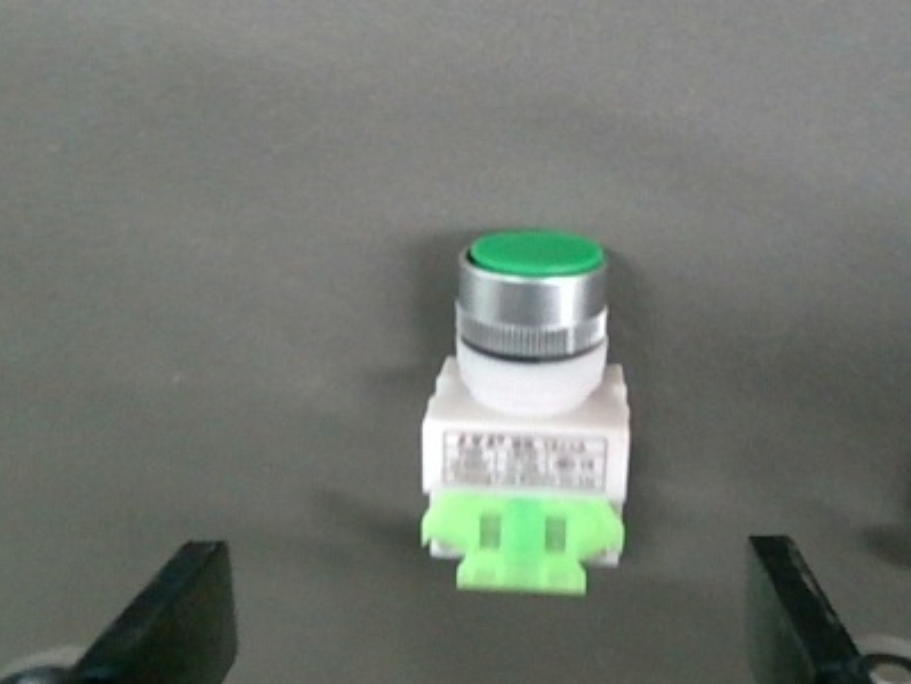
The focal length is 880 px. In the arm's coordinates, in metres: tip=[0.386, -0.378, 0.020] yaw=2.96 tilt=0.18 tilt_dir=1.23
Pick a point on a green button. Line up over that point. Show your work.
Green button: pixel (503, 253)
Going straight down, the gripper lands at: (492, 597)
Offset right in the image ≈ 0.003 m
Offset up in the image ≈ 0.063 m
Image right, in the arm's axes = (cos(yaw), sin(yaw)) = (cos(2.96), sin(2.96)) = (-0.984, 0.181)
Image up, in the arm's axes = (-sin(yaw), cos(yaw)) = (-0.181, -0.984)
Move = offset right · image right + offset up · image up = 0.003 · (-0.984, 0.181) + 0.063 · (-0.181, -0.984) = (-0.014, -0.061) m
New position = tip + move = (0.386, -0.378) + (-0.014, -0.061) = (0.372, -0.439) m
Length of the move = √((-0.014)² + (-0.061)²) = 0.063 m
Lined up before moving (within 0.02 m)? 0.063 ≥ 0.02, so no
